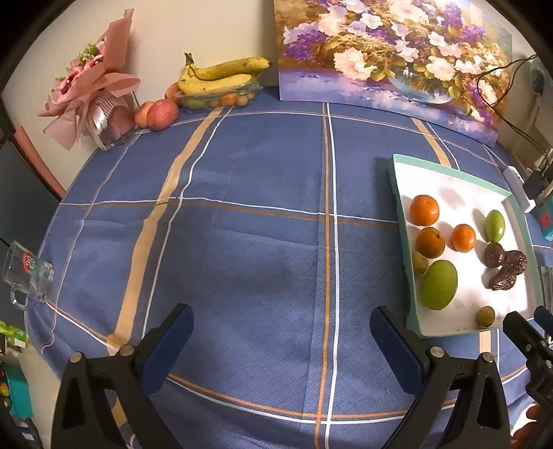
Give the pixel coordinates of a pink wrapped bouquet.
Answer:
(89, 100)

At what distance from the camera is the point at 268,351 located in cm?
17.1

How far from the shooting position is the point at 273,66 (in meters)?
0.375

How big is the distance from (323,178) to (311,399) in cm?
24.8

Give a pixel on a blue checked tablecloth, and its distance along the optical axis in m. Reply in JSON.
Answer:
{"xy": [242, 225], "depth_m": 0.234}

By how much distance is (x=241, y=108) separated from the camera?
36.9cm

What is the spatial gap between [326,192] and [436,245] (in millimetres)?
143

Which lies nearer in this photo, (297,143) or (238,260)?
(238,260)

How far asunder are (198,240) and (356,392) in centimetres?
22.6

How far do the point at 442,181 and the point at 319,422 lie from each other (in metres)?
0.350

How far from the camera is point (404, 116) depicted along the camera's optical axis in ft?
1.115

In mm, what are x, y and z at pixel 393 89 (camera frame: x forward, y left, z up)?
(304, -235, 315)

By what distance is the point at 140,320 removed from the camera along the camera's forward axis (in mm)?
187

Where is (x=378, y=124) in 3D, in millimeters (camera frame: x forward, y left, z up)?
(315, -181, 216)

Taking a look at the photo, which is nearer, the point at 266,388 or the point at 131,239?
the point at 266,388

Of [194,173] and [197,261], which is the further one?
[194,173]

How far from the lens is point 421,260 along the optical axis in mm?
177

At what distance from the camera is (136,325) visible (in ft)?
0.605

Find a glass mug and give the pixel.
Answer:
[27, 273]

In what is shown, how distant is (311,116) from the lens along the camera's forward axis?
33.1 centimetres
